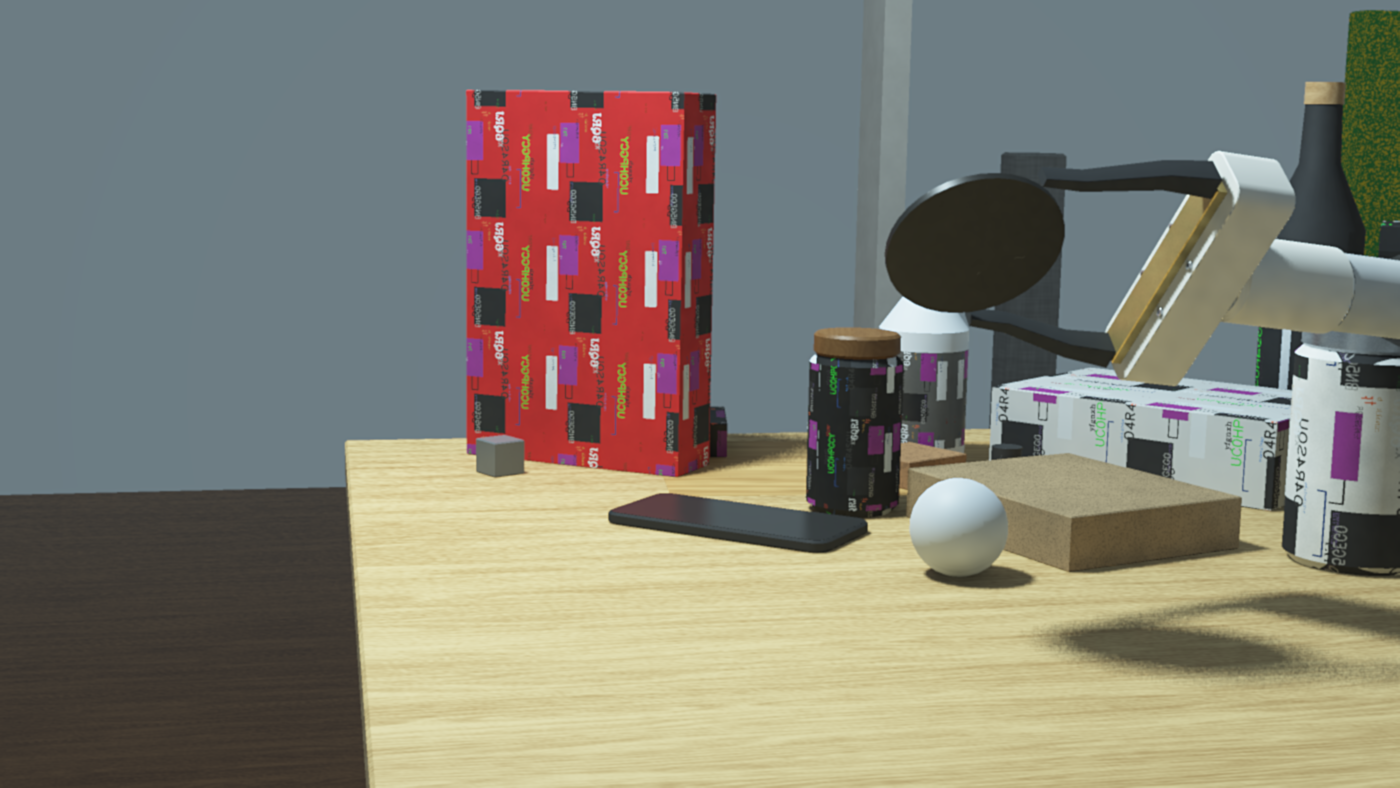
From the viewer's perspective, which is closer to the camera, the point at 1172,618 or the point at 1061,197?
the point at 1172,618

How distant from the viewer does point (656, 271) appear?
1.30m

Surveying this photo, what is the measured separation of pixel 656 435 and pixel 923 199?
0.48 metres

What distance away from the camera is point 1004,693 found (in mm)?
827

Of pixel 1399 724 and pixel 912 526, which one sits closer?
pixel 1399 724

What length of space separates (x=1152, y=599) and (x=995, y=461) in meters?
0.24

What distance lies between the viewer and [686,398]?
1316 millimetres

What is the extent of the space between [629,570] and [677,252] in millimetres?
324

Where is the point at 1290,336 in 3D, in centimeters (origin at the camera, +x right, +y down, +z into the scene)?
(46.6, -4.5, 139.9)

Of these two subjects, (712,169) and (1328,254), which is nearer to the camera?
(1328,254)

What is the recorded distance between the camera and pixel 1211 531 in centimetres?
110.9

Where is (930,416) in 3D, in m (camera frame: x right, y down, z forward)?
(0.177, 0.017, 1.361)

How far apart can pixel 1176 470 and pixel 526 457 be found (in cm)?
48.5

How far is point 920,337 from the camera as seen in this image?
4.438ft

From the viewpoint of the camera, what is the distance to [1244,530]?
1176mm

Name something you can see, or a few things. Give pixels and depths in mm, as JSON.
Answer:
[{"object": "phone", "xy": [740, 522], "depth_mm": 1135}, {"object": "coaster", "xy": [974, 243], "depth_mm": 906}]

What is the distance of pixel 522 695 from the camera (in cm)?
81.1

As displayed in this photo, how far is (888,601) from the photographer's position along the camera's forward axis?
0.98 metres
